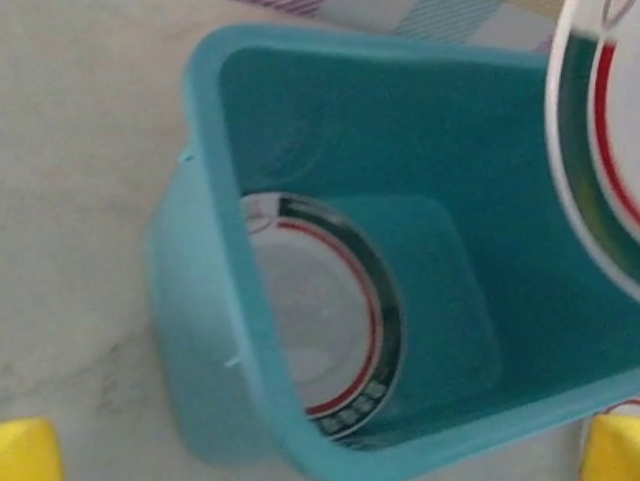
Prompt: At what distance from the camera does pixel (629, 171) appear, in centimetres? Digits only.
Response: 22.9

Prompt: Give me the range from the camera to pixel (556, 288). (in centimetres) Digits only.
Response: 49.2

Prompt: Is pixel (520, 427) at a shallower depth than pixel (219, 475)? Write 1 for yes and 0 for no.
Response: 1

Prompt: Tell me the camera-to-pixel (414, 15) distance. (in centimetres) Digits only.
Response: 64.9

